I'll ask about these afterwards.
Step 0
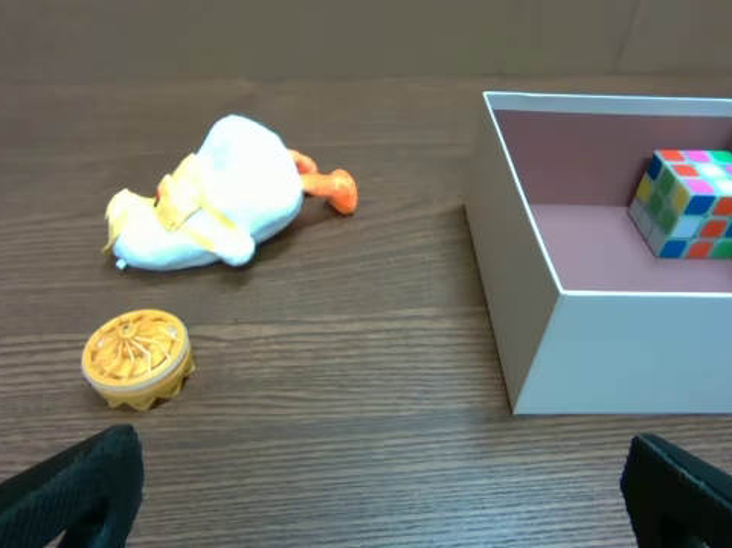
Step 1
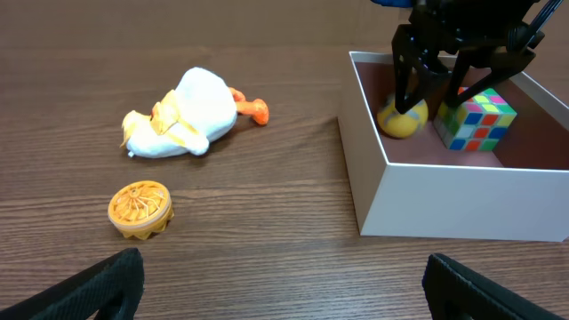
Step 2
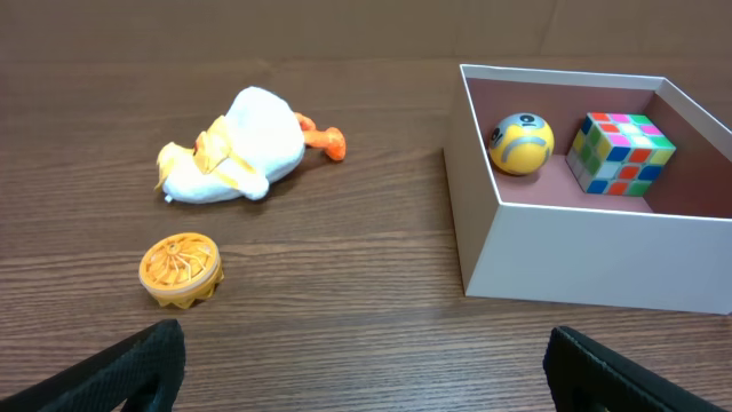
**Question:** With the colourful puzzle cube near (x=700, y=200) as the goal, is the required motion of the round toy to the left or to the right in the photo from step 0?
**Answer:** right

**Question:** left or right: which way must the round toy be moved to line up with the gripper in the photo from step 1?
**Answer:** right

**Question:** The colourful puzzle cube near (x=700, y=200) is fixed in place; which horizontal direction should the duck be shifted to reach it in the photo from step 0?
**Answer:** right

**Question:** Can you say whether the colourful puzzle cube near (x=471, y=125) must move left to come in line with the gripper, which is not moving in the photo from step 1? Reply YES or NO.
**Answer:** YES

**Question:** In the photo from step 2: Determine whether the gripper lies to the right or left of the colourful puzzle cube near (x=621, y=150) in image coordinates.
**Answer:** left

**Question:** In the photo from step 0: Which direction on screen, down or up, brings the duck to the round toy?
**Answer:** down

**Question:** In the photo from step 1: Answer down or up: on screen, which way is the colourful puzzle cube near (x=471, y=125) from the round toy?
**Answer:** up

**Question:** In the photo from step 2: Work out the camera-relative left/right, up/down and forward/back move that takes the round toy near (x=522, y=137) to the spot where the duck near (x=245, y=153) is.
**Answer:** 0.239m left; 0.019m down; 0.031m back

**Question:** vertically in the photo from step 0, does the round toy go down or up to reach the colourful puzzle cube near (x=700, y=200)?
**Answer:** up

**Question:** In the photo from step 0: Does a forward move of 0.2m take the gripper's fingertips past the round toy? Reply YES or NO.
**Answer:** YES

